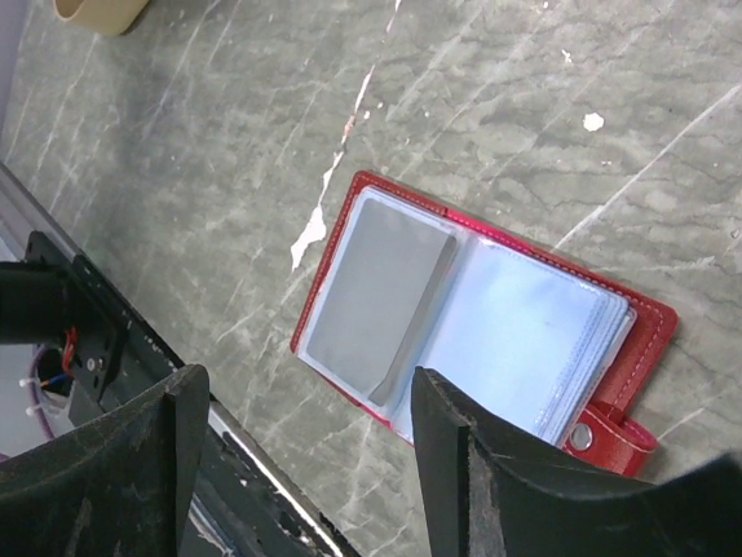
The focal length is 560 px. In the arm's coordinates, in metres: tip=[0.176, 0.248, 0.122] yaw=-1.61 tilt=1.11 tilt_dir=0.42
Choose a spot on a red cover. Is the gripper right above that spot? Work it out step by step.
Red cover: at (623, 442)
Spot straight below the gripper: (487, 366)
Error right in the image ≈ 0.051 m
Error up in the image ≈ -0.024 m
Image right, in the arm's axes = (cos(yaw), sin(yaw)) = (cos(-1.61), sin(-1.61)) = (-0.039, -0.999)
Image up, in the arm's axes = (-sin(yaw), cos(yaw)) = (0.999, -0.039)
Move = error right × image right + error up × image up = 0.051 × (-0.039, -0.999) + (-0.024) × (0.999, -0.039) = (-0.026, -0.050) m
Target = tip + move = (0.176, 0.248) + (-0.026, -0.050) = (0.150, 0.198) m
Length of the move = √((-0.026)² + (-0.050)²) = 0.056 m
Lined up (within 0.02 m)? 0.056 ≥ 0.02, so no
